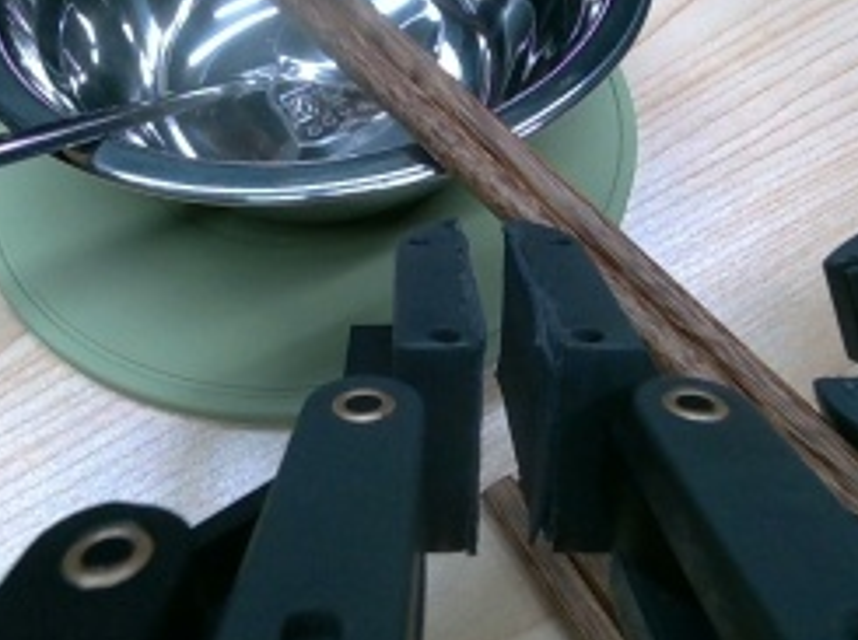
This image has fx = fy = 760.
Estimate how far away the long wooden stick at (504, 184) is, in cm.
10.9
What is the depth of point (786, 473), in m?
0.050
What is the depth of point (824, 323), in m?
0.159
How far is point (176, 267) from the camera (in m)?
0.164
